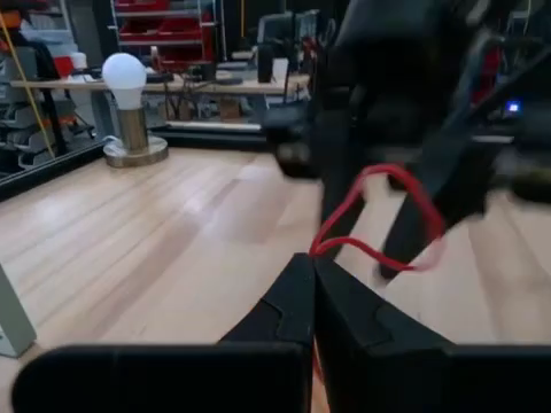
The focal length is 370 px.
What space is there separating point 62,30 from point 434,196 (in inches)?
112.19

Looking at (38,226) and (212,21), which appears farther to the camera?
(212,21)

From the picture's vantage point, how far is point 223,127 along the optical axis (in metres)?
0.684

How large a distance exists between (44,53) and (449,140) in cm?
263.6

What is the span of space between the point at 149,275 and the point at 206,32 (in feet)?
14.699

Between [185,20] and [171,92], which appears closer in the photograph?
[171,92]

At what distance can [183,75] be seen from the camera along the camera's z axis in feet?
6.722

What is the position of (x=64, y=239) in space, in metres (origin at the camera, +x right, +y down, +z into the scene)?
(-0.206, 0.032, 0.363)

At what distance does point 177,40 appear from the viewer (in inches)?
166.00

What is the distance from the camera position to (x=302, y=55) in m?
2.273

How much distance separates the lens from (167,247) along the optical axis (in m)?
0.343

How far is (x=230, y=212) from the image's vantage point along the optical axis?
1.327 feet

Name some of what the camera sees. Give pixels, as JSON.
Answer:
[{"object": "red rubber band", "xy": [373, 212]}]

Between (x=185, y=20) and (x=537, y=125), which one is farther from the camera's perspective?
(x=185, y=20)

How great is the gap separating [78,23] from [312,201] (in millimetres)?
5100

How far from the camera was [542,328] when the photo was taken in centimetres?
23.4

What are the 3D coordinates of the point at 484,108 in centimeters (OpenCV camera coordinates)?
(27.2, -12.8, 47.8)

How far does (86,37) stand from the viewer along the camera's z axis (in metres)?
4.485
